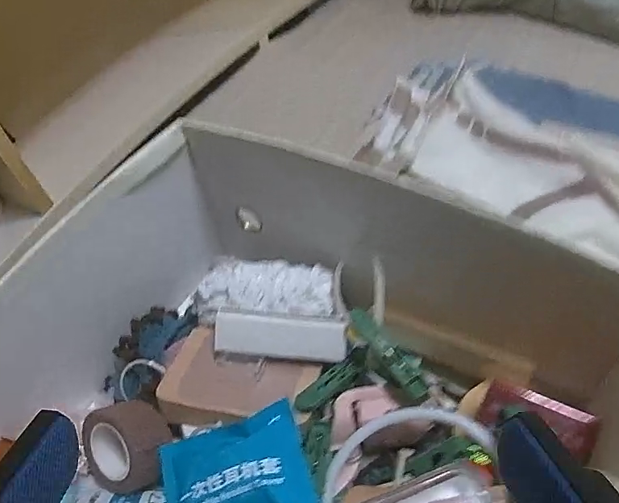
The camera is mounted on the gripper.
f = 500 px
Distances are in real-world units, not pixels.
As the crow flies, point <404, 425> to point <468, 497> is 5 cm.
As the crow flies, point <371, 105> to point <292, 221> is 25 cm.
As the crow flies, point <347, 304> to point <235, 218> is 9 cm.
